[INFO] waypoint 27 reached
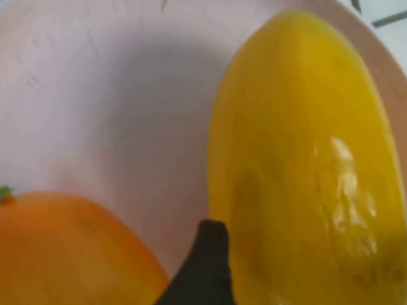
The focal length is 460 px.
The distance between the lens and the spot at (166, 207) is 18.7 cm.
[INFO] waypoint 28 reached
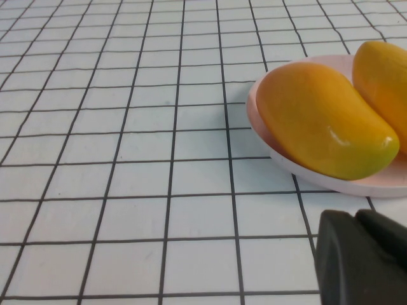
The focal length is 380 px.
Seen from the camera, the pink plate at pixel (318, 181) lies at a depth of 27.7 cm.
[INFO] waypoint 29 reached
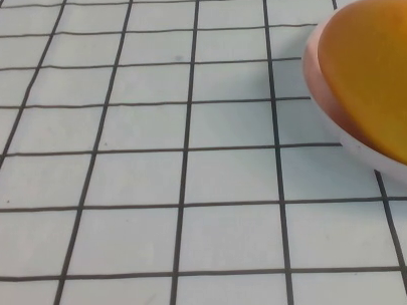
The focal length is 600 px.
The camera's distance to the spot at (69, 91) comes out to 37.2 cm.
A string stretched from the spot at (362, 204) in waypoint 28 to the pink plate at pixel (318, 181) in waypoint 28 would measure 3.5 cm.
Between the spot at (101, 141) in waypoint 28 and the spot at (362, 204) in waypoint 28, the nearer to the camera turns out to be the spot at (362, 204) in waypoint 28.
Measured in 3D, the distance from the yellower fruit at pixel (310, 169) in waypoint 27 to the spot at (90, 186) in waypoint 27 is 10.8 cm.
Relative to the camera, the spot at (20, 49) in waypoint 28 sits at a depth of 49.6 cm.
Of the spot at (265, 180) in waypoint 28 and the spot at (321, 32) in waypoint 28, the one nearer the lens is the spot at (265, 180) in waypoint 28.
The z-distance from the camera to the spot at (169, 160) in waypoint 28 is 32.3 cm.
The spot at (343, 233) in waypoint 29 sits 27.3 cm from the camera.
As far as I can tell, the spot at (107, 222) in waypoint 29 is 29.2 cm from the camera.
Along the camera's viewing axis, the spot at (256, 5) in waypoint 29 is 42.8 cm out.
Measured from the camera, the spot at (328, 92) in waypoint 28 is 27.0 cm away.
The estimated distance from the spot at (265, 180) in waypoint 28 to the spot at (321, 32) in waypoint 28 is 27.4 cm.
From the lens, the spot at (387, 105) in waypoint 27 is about 17.4 cm away.
